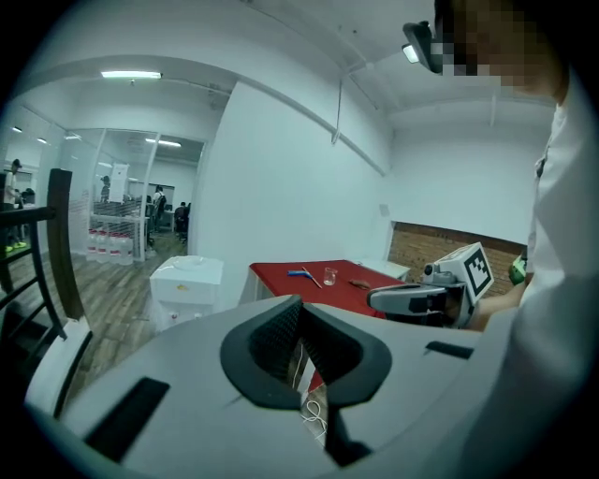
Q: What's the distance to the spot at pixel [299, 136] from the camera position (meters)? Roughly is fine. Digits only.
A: 1.1
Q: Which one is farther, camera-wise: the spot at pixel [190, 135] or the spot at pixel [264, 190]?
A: spot at pixel [190, 135]
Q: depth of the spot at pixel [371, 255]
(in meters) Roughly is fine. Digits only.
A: 2.2
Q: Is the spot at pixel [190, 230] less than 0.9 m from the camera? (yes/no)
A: no
